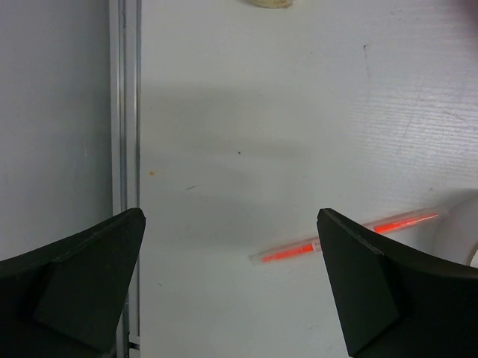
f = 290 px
Give me the fingertip distance to the orange pen near <299, 250>.
(A) 20.5cm
(B) 11.3cm
Answer: B
